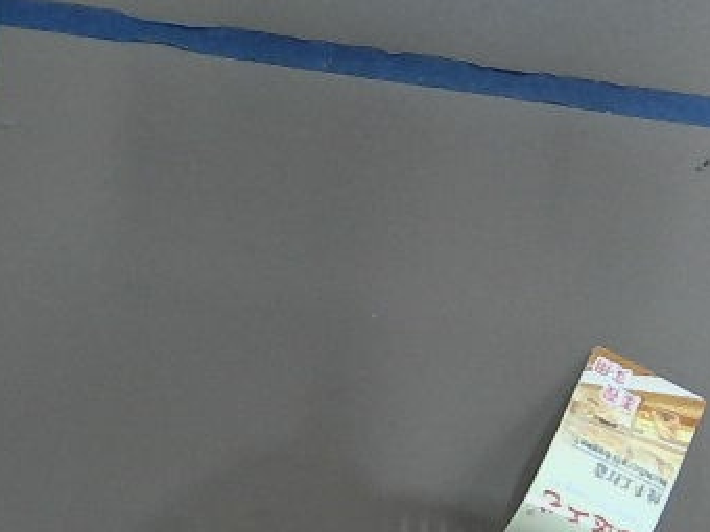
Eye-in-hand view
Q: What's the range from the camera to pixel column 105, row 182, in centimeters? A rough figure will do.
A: 33cm
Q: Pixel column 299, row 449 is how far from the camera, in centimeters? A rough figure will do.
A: 32cm
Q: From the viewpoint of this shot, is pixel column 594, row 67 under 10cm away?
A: No
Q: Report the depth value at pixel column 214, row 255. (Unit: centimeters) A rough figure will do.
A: 33cm
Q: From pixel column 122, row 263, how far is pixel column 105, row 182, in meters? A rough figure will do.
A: 0.03m
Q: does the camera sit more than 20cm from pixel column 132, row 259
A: Yes
